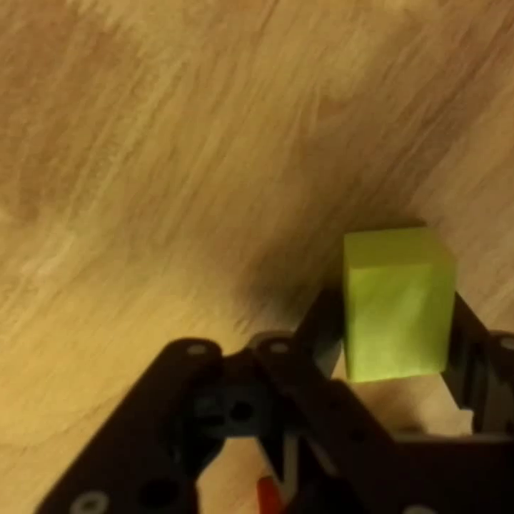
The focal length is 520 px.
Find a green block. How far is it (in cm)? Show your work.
Pixel: (400, 263)
Opposite edges: (399, 229), (402, 377)
Apparent size = √((402 - 399)² + (377 - 229)²) = 148 px
True size ≈ 4.2 cm
Depth = focal length × true size / apparent size = 520 × 4.2 / 148 = 14.8 cm
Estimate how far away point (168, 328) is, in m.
0.16
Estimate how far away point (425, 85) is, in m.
0.14
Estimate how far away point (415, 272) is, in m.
0.13
